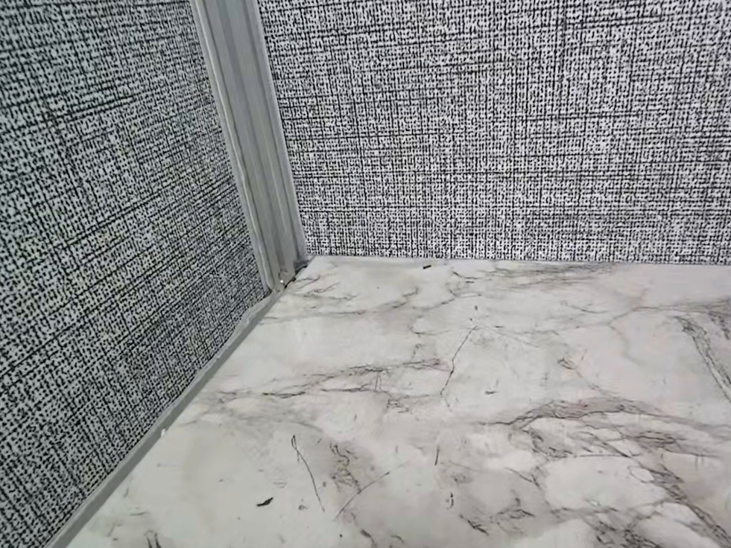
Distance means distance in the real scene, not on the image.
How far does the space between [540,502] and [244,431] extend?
0.576 ft

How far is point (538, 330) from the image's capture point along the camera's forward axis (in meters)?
0.35

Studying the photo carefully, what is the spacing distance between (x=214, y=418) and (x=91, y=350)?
0.11 metres

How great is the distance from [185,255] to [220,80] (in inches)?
6.22

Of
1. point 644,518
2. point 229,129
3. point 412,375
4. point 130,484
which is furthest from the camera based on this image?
point 229,129

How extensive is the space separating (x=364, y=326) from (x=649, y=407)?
0.663ft

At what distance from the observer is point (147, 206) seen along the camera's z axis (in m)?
0.41

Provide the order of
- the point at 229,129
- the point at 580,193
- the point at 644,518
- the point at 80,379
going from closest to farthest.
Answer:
the point at 644,518 < the point at 80,379 < the point at 580,193 < the point at 229,129

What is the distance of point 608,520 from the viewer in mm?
215

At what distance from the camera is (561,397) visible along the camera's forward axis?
11.30 inches

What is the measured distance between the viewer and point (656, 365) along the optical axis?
29.8cm

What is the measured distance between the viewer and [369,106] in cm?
49.4

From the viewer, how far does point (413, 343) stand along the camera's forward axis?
35.5cm

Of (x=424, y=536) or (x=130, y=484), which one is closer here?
(x=424, y=536)

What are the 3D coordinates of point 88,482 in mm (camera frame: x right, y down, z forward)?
(-190, 136, 347)

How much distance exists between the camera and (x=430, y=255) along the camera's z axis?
0.52m

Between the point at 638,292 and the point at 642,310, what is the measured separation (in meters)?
0.03

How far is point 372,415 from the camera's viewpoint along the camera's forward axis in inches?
11.75

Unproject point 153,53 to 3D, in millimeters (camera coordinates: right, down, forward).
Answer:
(-164, -160, 426)

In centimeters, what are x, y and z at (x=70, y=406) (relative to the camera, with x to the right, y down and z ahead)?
(-19.6, 8.5, 34.3)

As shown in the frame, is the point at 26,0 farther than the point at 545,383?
Yes

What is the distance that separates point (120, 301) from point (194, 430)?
0.413ft

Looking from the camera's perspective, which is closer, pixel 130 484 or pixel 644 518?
pixel 644 518
